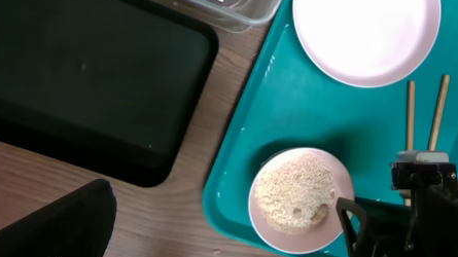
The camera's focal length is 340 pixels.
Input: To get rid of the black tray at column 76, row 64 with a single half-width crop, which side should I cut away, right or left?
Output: left
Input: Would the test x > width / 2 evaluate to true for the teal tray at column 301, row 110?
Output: yes
